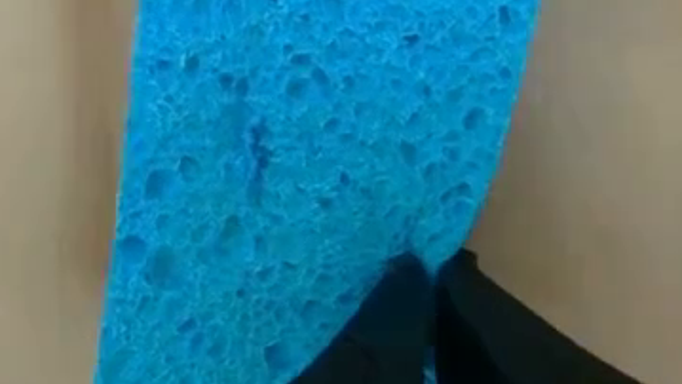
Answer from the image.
**Camera distance of the sponge seen at (320, 115)?**
0.096 meters

**How far is it from pixel (323, 326) over to the sponge seen at (320, 115)?**
0.035 meters

**Between pixel (109, 293) and pixel (411, 120), how far is it?**
0.057 meters

